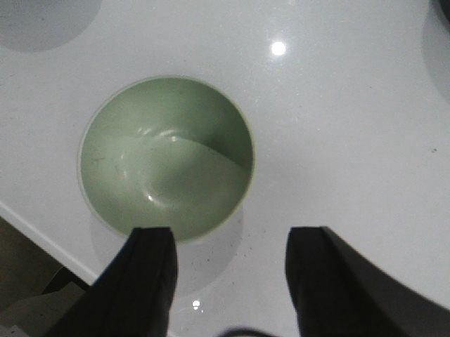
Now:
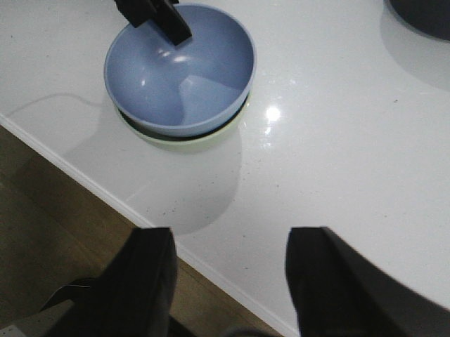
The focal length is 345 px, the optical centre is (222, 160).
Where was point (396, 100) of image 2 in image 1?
[434, 147]
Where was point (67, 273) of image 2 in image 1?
hidden
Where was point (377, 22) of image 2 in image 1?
[418, 30]
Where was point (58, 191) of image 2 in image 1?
hidden
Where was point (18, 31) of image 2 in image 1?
out of view
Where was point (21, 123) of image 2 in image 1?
out of view
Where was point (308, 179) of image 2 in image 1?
hidden
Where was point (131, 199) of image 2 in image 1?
hidden
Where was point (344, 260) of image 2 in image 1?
on the gripper
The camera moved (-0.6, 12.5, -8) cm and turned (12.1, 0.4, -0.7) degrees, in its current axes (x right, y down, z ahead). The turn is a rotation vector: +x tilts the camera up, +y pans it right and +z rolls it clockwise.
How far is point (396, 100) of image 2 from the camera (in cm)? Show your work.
Match in image 1: (434, 147)
Lens distortion: small
With the camera's turn undone = (434, 147) rotated by (-12.1, -0.4, 0.7) degrees = (434, 223)
Parallax in y = 223 - 100 = 123 px
Pixels from centre = 223 - 160 = 63 px
Depth = (focal length * move down - pixels from centre * move ahead) / parallax = (345 * 12.5 - 63 * (-8)) / 123 = (4312.5 - (-504)) / 123 = 4816.5 / 123 = 39.2 cm
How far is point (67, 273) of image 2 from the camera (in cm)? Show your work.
Match in image 1: hidden, so can't triangulate
Depth: about 102.9 cm
